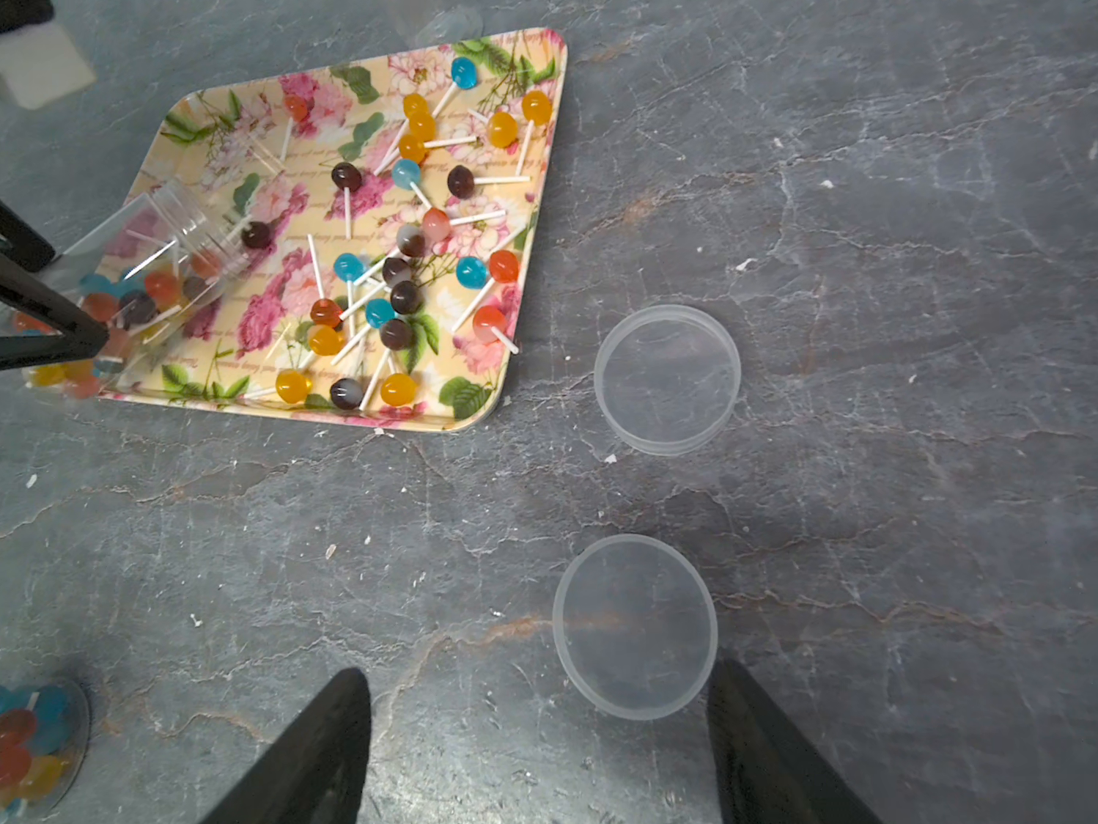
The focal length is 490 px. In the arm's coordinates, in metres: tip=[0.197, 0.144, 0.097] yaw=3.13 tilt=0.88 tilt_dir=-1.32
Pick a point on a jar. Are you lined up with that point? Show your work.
Jar: pixel (144, 276)
Spot straight below the gripper: (609, 676)
Error right in the image ≈ -0.240 m
Error up in the image ≈ 0.181 m
Image right, in the arm's axes = (cos(yaw), sin(yaw)) = (cos(3.13), sin(3.13)) = (-1.000, 0.012)
Image up, in the arm's axes = (-sin(yaw), cos(yaw)) = (-0.012, -1.000)
Move = error right × image right + error up × image up = -0.240 × (-1.000, 0.012) + 0.181 × (-0.012, -1.000) = (0.238, -0.184) m
New position = tip + move = (0.197, 0.144) + (0.238, -0.184) = (0.435, -0.040) m
Length of the move = √(0.238² + (-0.184)²) = 0.301 m
Lined up (within 0.02 m)? 0.301 ≥ 0.02, so no
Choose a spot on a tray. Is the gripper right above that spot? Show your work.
Tray: pixel (199, 113)
Spot straight below the gripper: (609, 676)
Error right in the image ≈ -0.274 m
Error up in the image ≈ 0.334 m
Image right, in the arm's axes = (cos(yaw), sin(yaw)) = (cos(3.13), sin(3.13)) = (-1.000, 0.012)
Image up, in the arm's axes = (-sin(yaw), cos(yaw)) = (-0.012, -1.000)
Move = error right × image right + error up × image up = -0.274 × (-1.000, 0.012) + 0.334 × (-0.012, -1.000) = (0.270, -0.337) m
New position = tip + move = (0.197, 0.144) + (0.270, -0.337) = (0.467, -0.193) m
Length of the move = √(0.270² + (-0.337)²) = 0.432 m
Lined up (within 0.02 m)? 0.432 ≥ 0.02, so no
